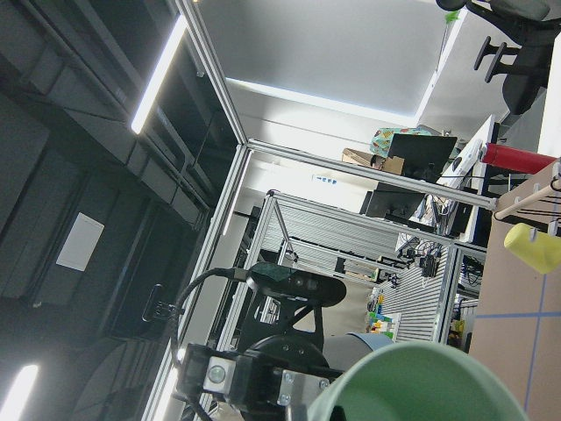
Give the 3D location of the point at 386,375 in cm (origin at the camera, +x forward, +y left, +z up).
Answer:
(18.6, -4.8, -7.7)

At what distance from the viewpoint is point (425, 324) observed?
6.679 ft

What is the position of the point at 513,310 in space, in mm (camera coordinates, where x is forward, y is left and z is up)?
(1060, -611, -265)

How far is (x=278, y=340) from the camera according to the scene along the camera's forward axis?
1.101 ft

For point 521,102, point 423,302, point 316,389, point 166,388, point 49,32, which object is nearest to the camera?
point 316,389

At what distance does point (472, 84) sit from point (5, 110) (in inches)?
149.80

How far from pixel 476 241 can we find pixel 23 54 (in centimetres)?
275.6

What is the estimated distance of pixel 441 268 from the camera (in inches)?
79.88

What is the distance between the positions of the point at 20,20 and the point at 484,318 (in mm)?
2814

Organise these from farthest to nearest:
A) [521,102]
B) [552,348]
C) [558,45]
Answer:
[521,102] → [558,45] → [552,348]

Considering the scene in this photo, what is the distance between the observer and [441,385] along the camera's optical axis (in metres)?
0.167

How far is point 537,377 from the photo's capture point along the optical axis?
2.820ft

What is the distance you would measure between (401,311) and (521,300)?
5.707 ft

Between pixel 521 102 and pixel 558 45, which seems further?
pixel 521 102

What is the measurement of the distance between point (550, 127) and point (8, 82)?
2.928 metres

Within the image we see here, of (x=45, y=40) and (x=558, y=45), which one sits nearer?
(x=558, y=45)

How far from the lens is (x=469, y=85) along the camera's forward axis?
12.319 ft

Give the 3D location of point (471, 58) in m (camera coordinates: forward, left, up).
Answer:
(3.458, -1.632, 1.292)

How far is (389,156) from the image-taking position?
226.8cm

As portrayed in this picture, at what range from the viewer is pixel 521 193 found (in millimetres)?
1202

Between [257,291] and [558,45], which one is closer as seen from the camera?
[257,291]

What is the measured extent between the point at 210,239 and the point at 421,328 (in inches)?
50.76

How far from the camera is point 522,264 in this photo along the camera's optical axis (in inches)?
42.14
